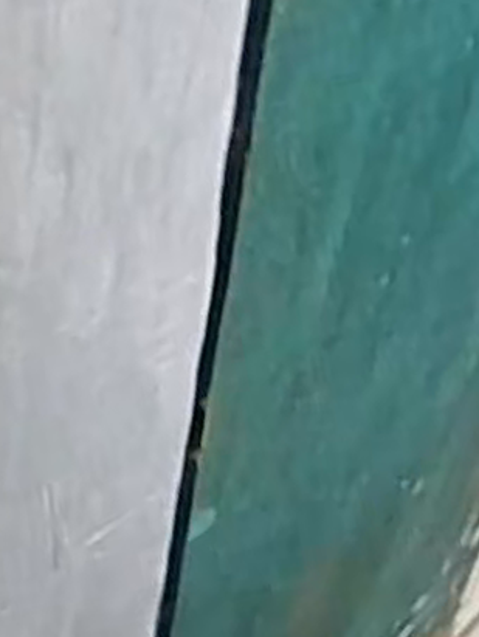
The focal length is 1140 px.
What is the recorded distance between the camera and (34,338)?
17.99 inches

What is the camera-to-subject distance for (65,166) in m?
0.417

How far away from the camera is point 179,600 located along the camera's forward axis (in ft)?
2.628

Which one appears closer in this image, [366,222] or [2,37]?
[2,37]

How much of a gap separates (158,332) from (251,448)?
0.250 metres

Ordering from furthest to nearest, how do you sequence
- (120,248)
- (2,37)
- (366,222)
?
(366,222) → (120,248) → (2,37)

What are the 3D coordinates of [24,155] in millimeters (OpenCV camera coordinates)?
(-76, -58, 396)

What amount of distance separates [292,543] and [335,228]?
1.172 ft

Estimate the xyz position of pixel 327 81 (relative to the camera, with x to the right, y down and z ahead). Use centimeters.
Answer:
(4.5, -12.2, 58.9)

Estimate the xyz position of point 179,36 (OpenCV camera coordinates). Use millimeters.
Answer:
(-23, -108, 432)

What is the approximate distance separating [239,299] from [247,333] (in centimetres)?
4.0

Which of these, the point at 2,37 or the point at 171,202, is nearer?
the point at 2,37

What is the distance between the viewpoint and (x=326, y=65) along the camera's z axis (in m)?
0.580

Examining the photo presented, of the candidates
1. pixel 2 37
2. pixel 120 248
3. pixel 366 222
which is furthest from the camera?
pixel 366 222

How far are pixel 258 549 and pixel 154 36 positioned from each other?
0.543m

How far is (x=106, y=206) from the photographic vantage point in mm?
451

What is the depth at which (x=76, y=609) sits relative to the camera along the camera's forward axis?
0.617m

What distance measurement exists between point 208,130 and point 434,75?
0.265 meters

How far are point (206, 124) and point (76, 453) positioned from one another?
0.551 ft

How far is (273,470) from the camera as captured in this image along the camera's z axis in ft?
2.701

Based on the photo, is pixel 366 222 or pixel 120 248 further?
pixel 366 222

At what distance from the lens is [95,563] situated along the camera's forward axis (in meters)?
0.607

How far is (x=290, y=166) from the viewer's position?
0.595 meters
